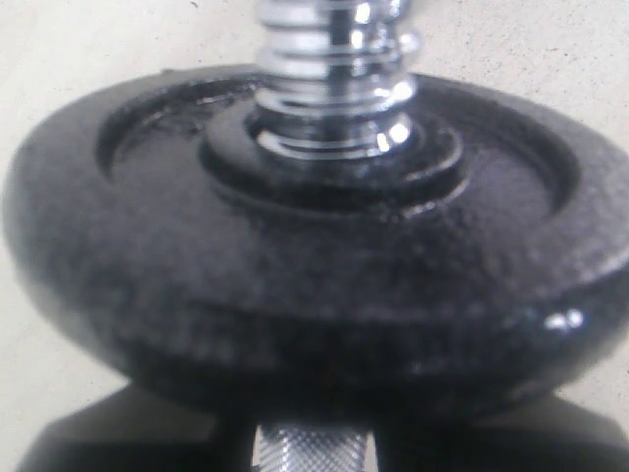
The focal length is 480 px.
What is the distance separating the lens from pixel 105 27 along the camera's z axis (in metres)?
0.279

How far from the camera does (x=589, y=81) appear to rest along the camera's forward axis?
0.228 m

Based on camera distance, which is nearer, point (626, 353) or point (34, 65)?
point (626, 353)

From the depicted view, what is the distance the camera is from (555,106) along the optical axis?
0.229m

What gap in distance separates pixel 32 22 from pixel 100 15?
47 millimetres

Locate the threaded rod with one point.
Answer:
[335, 58]

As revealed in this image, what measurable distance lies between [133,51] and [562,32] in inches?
8.81

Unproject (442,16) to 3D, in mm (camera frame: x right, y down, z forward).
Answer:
(66, -100, 247)

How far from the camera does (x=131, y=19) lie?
0.275 meters

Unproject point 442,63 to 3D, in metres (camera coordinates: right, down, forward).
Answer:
(0.065, -0.075, 0.243)

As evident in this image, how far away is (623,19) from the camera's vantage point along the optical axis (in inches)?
9.02

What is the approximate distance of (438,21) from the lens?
24.7 cm

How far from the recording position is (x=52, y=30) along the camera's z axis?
0.287m

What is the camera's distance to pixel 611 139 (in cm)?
22.1

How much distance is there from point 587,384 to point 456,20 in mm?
181
